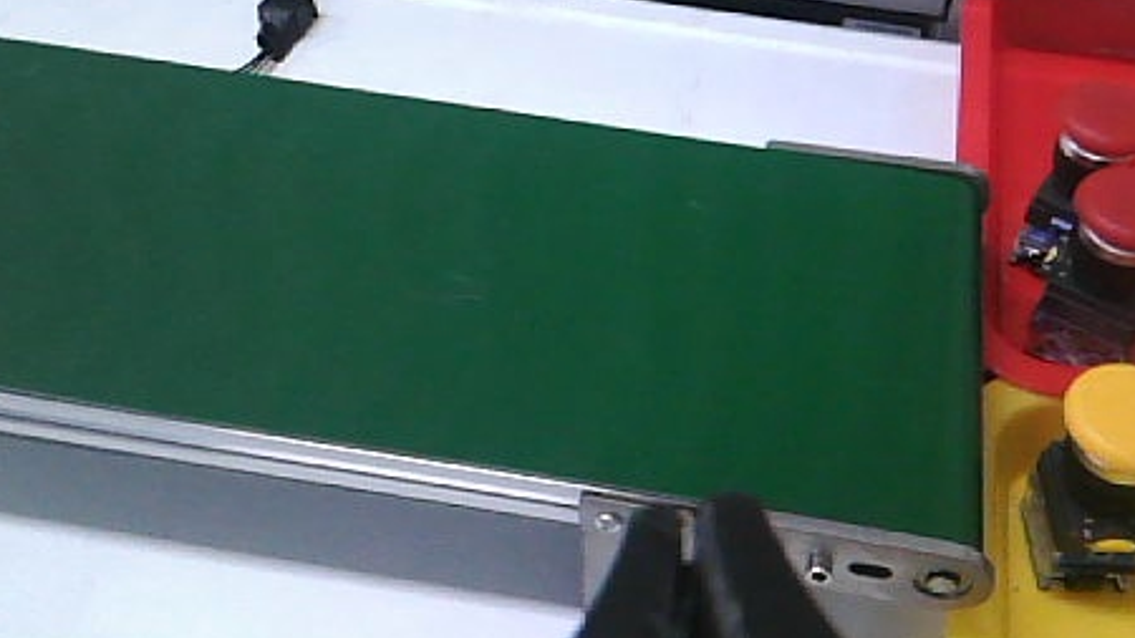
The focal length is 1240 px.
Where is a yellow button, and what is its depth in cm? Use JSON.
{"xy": [1131, 417], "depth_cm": 35.3}
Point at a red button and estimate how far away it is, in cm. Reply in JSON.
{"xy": [1108, 119], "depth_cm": 44.3}
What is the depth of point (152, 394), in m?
0.356
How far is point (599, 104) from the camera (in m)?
0.562
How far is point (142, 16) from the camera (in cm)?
59.3
